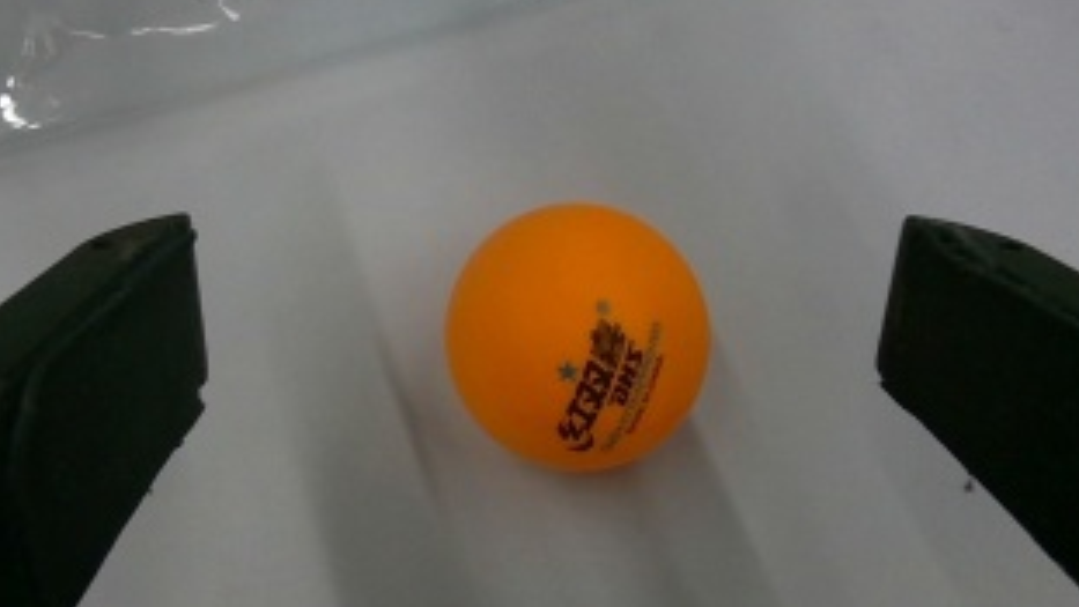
Question: Not the length, the width: how wide is the ball at <577, 313>? Tell me briefly.
Answer: Side to side, the width of the ball at <577, 313> is about 3.7 centimeters.

